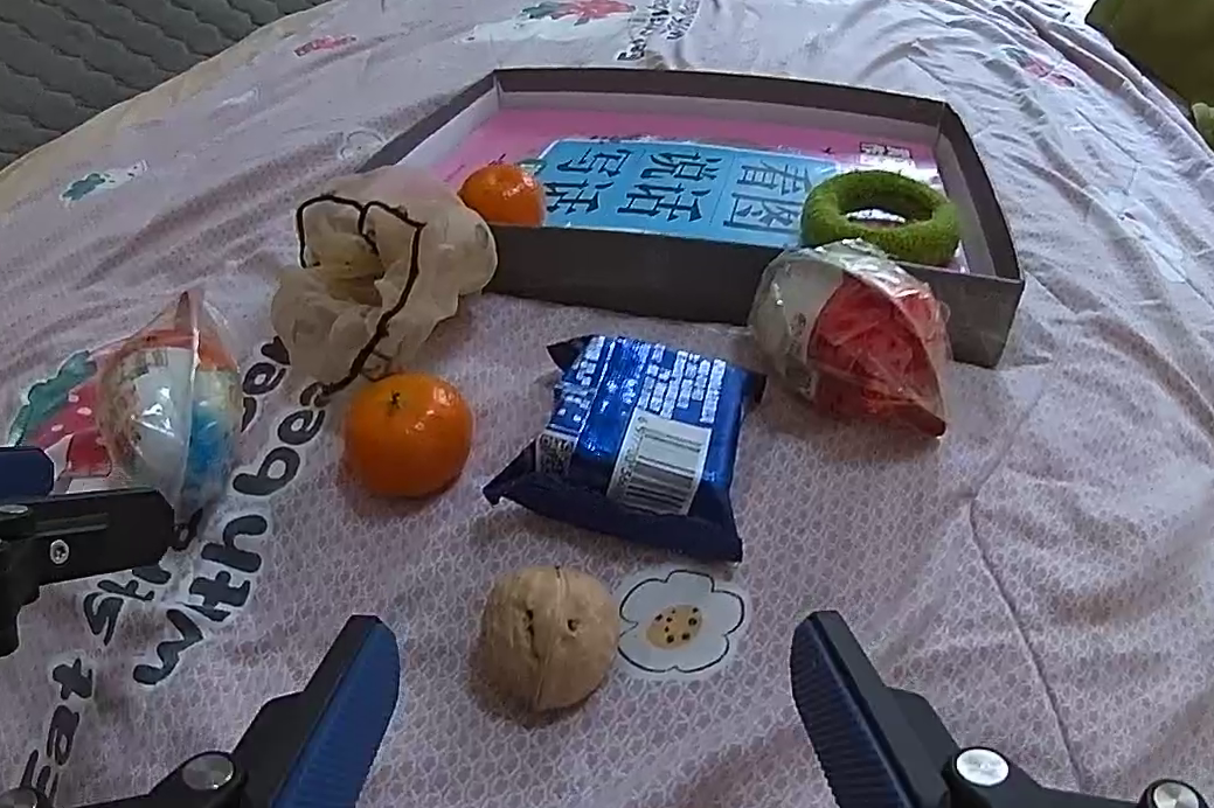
Q: At which pixel can you see a walnut, and how far away, in centimetres?
A: (549,639), 15.5 cm
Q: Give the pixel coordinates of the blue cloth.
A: I don't see any blue cloth in this image.
Q: Give the pixel coordinates of a shallow grey box.
A: (725,292)
Q: Locate a blue snack packet and estimate the distance from the camera (centimetres).
A: (643,438), 18.6 cm
